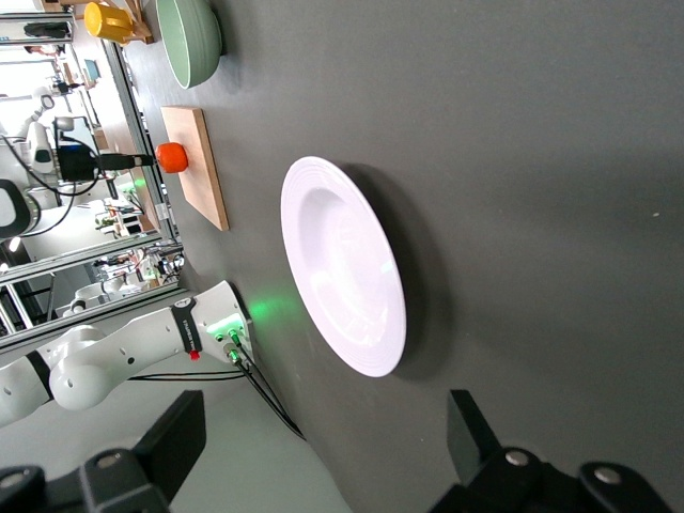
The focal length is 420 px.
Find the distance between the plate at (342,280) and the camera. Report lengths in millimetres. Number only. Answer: 439
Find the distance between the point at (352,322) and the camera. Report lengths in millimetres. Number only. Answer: 429
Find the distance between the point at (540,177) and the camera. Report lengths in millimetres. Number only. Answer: 219
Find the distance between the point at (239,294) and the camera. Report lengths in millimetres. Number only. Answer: 935
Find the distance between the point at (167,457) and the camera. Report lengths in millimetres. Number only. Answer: 120
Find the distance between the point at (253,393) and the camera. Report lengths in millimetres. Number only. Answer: 990
